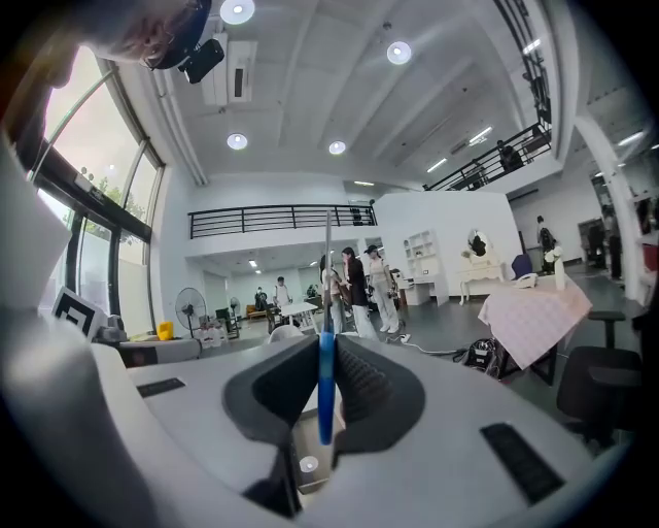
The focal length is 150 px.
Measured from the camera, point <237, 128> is 3196 millimetres away.
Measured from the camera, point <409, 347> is 1840 millimetres away.
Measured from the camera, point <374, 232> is 5030 millimetres away.
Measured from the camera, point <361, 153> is 5296 millimetres away.
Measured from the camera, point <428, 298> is 3673 millimetres away.
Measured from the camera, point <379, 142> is 4824 millimetres away.
